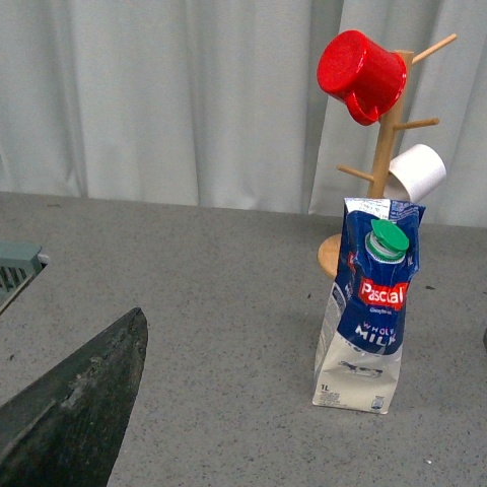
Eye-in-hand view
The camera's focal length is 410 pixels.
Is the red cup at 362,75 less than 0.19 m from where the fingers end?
nope

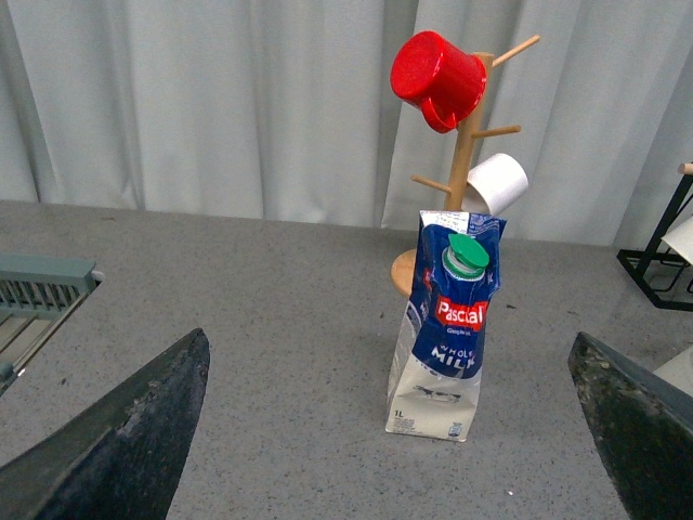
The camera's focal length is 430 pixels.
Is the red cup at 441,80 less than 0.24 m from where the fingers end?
nope

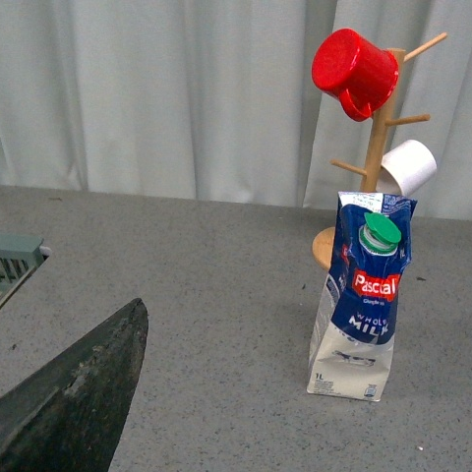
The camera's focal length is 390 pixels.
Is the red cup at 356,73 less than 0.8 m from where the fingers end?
yep

